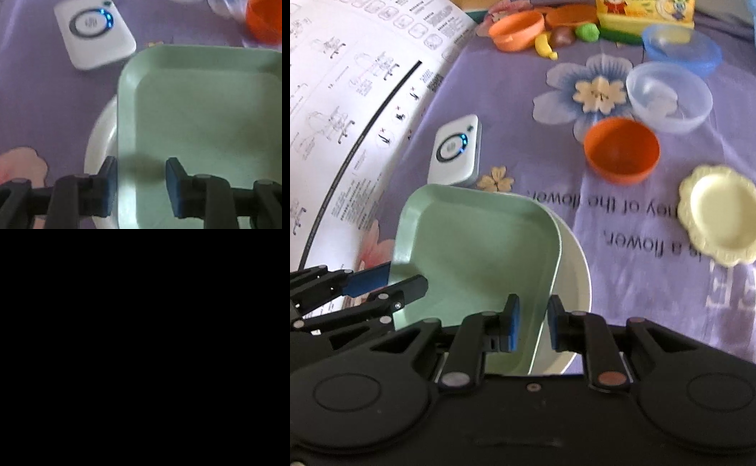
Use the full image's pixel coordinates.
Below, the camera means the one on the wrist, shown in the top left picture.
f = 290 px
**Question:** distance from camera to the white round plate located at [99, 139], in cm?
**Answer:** It's about 20.4 cm away.

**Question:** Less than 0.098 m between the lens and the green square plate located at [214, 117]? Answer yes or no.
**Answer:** no

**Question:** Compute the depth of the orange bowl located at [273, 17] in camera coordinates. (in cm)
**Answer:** Approximately 27.8 cm.

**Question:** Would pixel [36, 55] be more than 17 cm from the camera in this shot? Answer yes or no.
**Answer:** yes

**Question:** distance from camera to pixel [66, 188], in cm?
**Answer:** 9.3 cm.

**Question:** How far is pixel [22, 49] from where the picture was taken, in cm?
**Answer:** About 26.1 cm from the camera.

